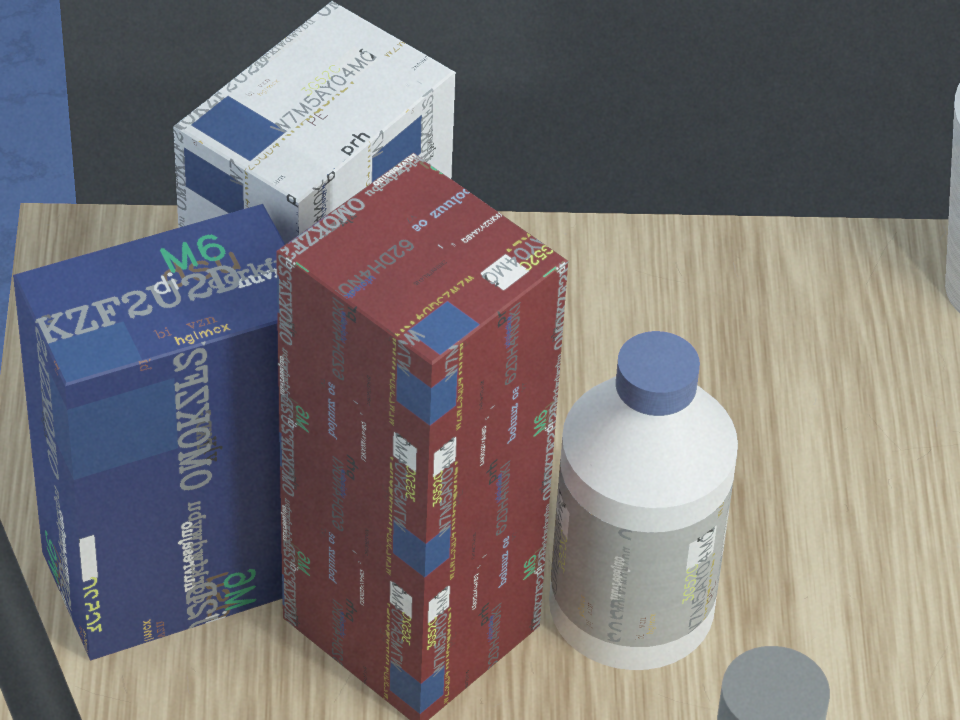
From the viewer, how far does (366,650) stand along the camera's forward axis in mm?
1263

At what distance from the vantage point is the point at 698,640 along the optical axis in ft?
4.251

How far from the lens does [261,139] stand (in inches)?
48.59

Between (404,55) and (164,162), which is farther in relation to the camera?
(164,162)

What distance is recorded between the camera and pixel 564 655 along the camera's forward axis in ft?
4.245

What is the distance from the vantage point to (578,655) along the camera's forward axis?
1294mm

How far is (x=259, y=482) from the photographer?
1.247 metres

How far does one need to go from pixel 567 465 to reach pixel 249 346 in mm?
131

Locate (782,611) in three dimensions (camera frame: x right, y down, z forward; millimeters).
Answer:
(120, 100, 1312)

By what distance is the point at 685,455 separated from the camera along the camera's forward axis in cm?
121.3

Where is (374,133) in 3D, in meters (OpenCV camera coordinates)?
(-0.040, -0.085, 1.238)

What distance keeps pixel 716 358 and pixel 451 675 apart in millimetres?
214

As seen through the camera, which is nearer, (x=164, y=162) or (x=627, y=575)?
(x=627, y=575)

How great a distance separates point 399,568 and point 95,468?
0.116m

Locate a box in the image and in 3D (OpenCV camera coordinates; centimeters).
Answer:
(416, 433), at (-2.2, 2.5, 114.4)

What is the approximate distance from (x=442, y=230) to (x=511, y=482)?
0.359 ft

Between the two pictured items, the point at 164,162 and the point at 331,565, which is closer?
the point at 331,565

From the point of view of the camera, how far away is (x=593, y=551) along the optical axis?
1.245 meters
